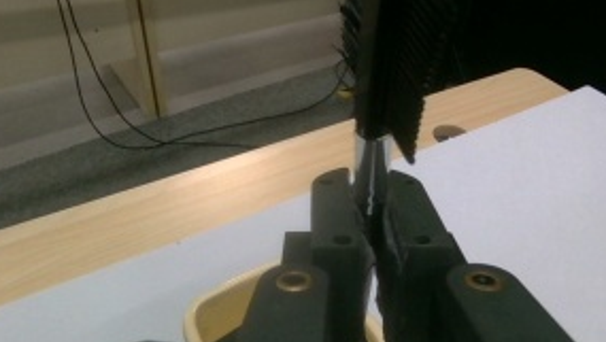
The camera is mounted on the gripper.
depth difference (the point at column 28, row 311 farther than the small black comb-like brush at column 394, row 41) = 25.9 cm
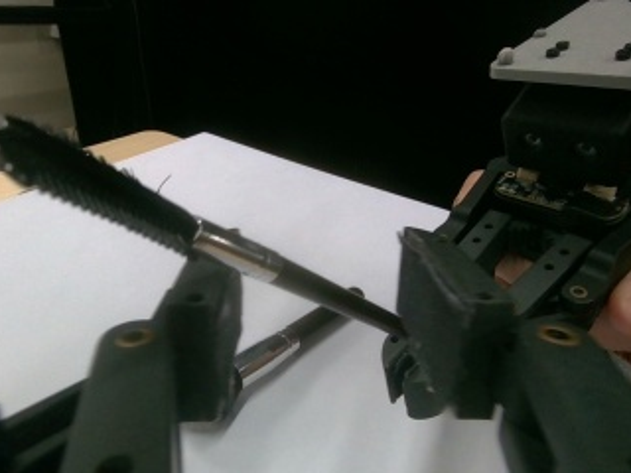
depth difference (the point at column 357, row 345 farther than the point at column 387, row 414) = 4.4 cm
